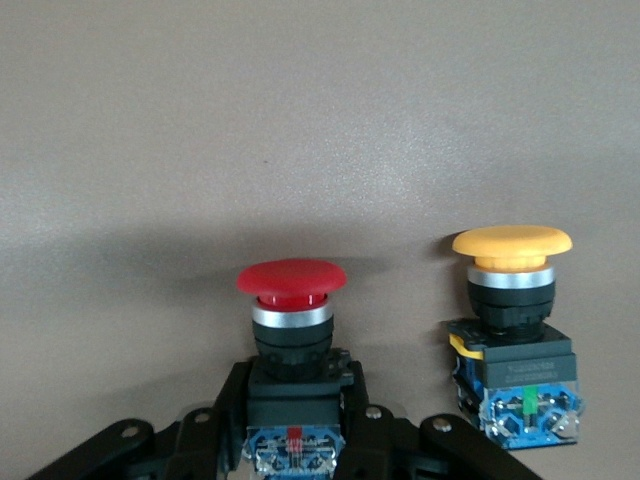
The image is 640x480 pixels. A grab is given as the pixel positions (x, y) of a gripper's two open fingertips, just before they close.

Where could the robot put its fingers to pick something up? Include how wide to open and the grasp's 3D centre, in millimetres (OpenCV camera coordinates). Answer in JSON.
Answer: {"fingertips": [[419, 337], [564, 317]], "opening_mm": 59, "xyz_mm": [67, 34, 152]}

